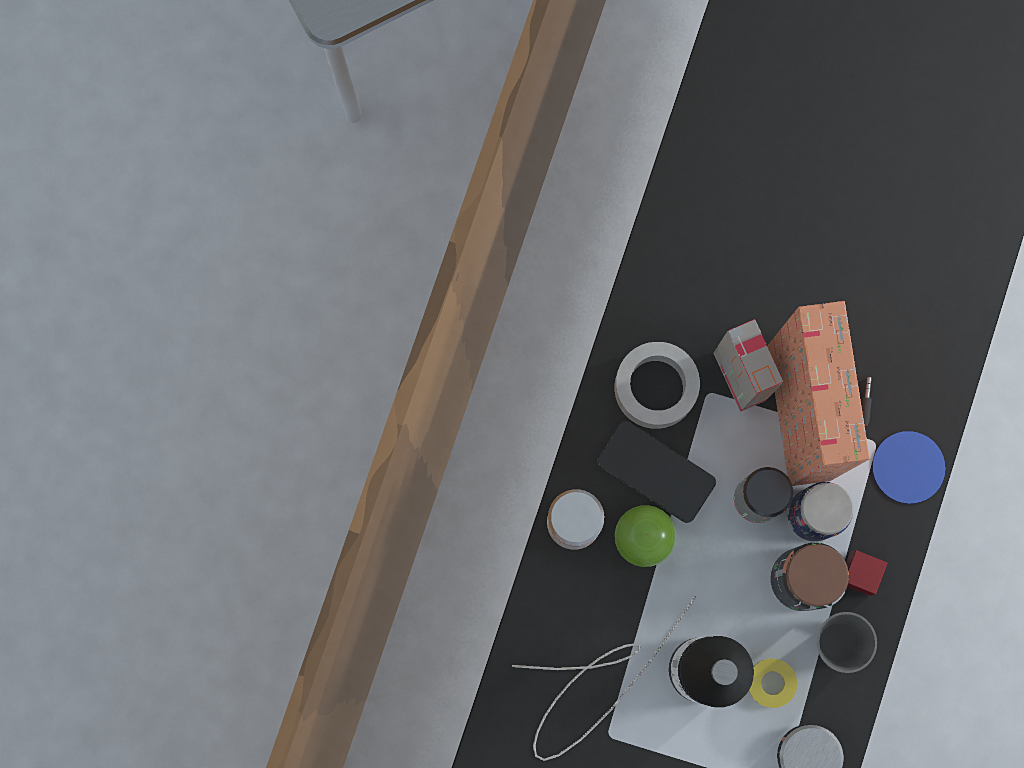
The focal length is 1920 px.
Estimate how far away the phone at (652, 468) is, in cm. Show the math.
True size ≈ 15.5 cm
Opposite edges: (609, 441), (704, 502)
Apparent size = sqrt((704 - 609)^2 + (502 - 441)^2) = 113 px
Distance = focal length * true size / apparent size = 1920 * 15.5 / 113 = 263.4 cm
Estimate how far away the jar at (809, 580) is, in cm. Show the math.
True size ≈ 8.4 cm
Opposite edges: (801, 545), (817, 609)
Apparent size = sqrt((817 - 801)^2 + (609 - 545)^2) = 66 px
Distance = focal length * true size / apparent size = 1920 * 8.4 / 66 = 244.4 cm
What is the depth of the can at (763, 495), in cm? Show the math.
True size ≈ 6.2 cm
Opposite edges: (750, 475), (776, 515)
Apparent size = sqrt((776 - 750)^2 + (515 - 475)^2) = 48 px
Distance = focal length * true size / apparent size = 1920 * 6.2 / 48 = 248.0 cm
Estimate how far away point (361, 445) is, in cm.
337.6
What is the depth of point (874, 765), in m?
3.295
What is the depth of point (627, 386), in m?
2.606
